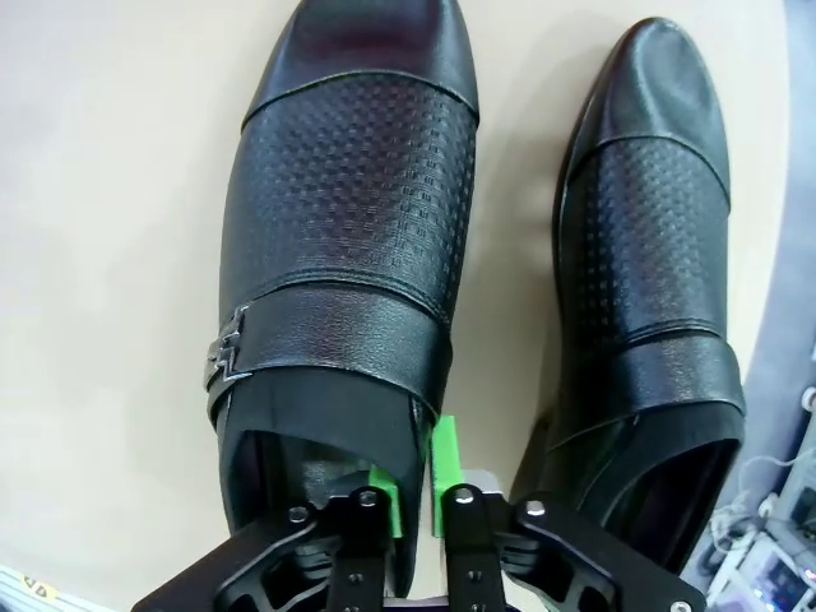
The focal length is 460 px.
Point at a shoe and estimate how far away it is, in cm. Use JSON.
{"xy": [347, 216], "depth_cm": 13.0}
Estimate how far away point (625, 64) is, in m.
0.156
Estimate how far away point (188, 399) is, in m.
0.207
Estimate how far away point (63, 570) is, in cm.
23.3
